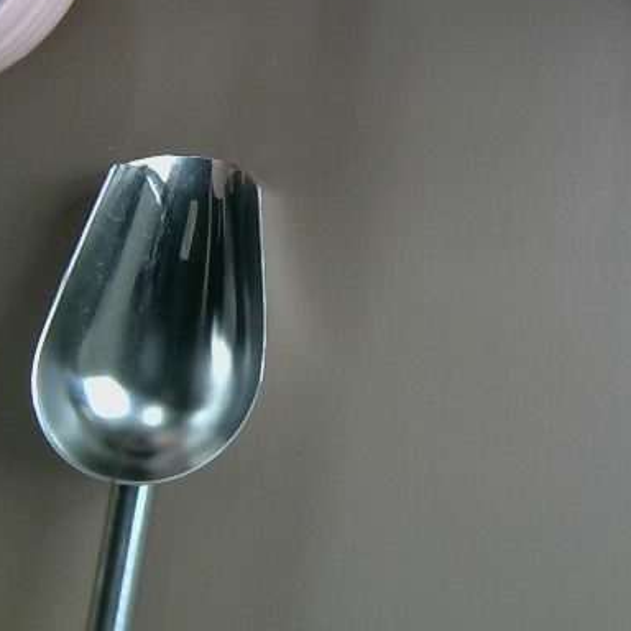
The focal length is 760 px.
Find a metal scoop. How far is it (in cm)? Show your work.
Position in the image: (153, 319)
Edge pixels: (37, 349), (241, 428)
Size in the image = √((241 − 37)² + (428 − 349)²) = 219 px
Physical size ≈ 9.6 cm
Depth = focal length × physical size / size in the image = 760 × 9.6 / 219 = 33.3 cm
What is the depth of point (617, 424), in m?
0.367
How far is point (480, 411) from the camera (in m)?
0.367
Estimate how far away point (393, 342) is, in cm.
36.9
